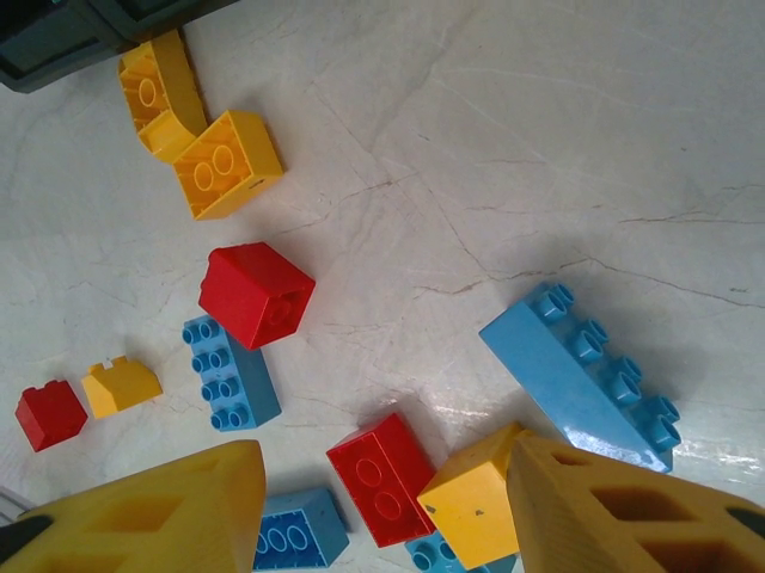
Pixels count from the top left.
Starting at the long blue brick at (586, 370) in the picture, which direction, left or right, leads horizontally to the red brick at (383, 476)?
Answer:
left
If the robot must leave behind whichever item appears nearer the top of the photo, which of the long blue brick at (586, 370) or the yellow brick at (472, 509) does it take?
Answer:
the yellow brick
